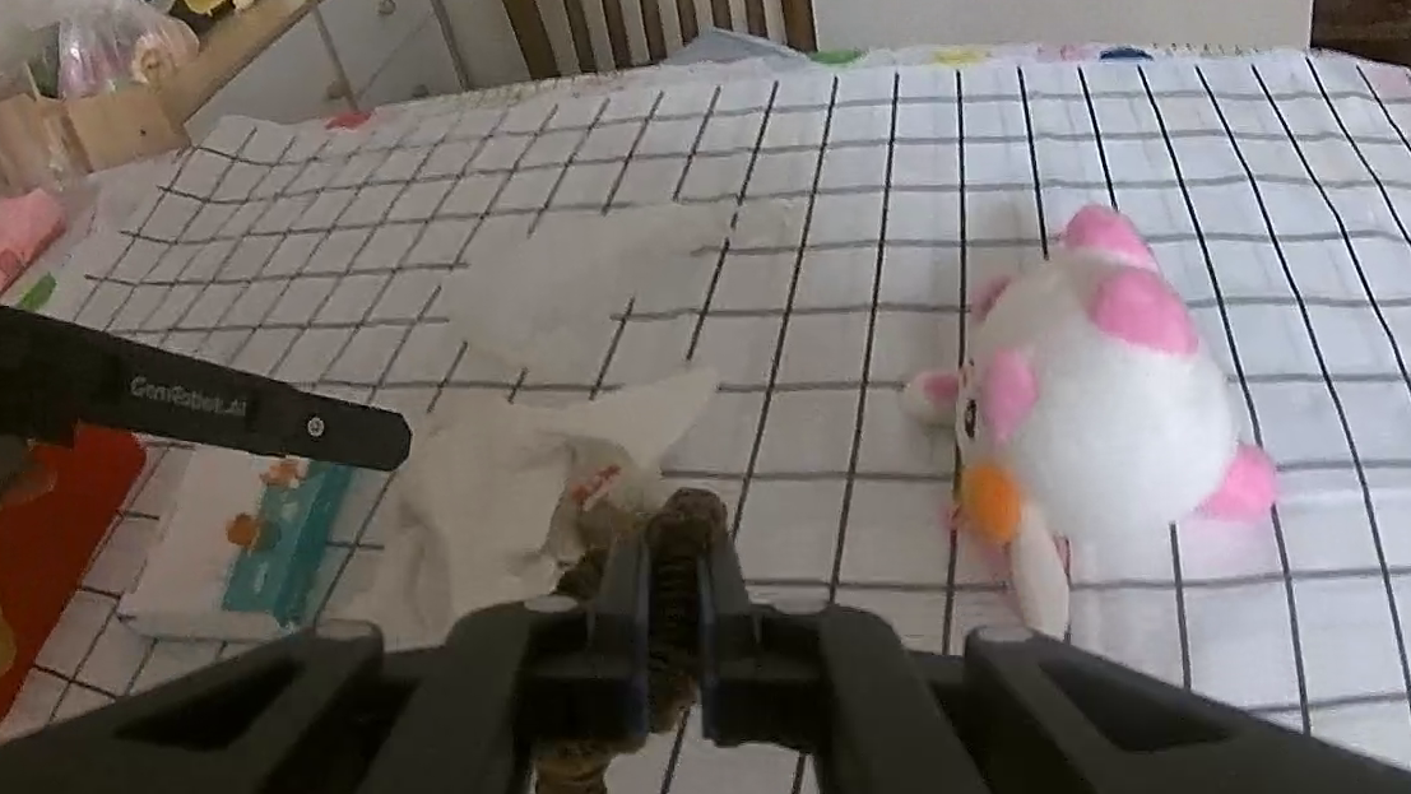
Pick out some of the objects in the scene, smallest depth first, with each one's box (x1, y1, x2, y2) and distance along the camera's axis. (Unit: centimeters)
white pink plush toy: [905, 205, 1276, 636]; 24.0 cm
white cloth: [328, 368, 718, 647]; 36.4 cm
white cloth: [444, 203, 789, 376]; 46.7 cm

